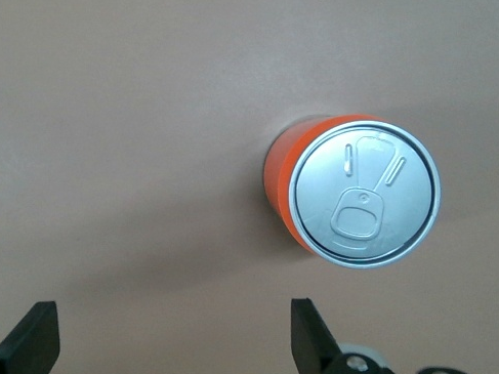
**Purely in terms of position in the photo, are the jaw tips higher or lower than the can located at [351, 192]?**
lower

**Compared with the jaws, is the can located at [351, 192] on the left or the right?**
right

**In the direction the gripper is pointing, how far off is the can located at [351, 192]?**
approx. 272 millimeters

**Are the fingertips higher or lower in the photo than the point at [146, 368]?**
higher

